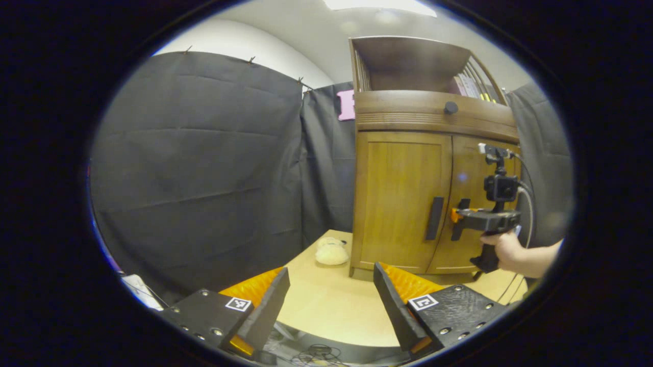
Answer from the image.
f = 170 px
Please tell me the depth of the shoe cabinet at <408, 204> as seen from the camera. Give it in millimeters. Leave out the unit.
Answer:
367
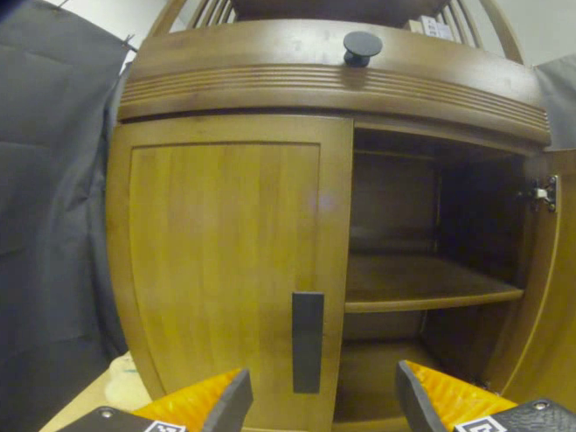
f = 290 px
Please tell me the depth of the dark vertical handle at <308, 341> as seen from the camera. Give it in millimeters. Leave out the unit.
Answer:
201
